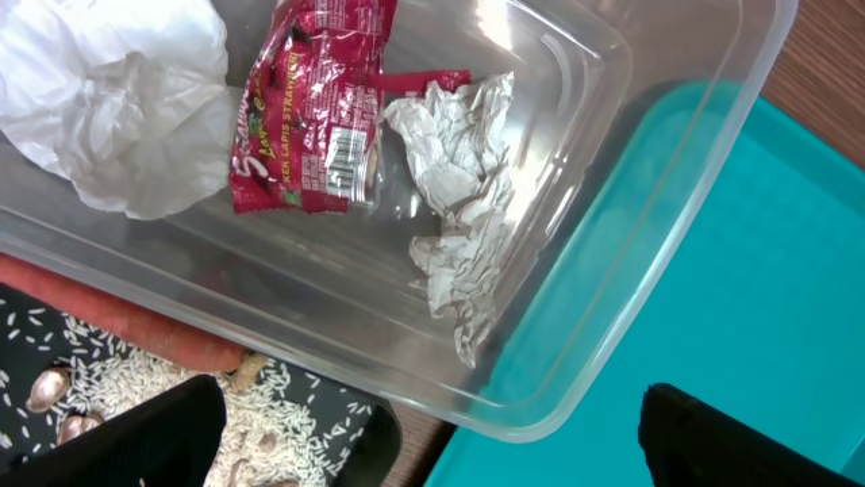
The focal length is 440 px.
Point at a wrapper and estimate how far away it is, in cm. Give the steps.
Pixel: (314, 108)
Opposite edges: (234, 210), (390, 29)
Span in pixels = √((390 - 234)² + (210 - 29)²) = 239 px
Physical span ≈ 10.5 cm
Depth = focal length × physical span / span in pixels = 440 × 10.5 / 239 = 19.3 cm
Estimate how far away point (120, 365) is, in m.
0.228
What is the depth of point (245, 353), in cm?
22.3
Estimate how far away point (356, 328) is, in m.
0.240
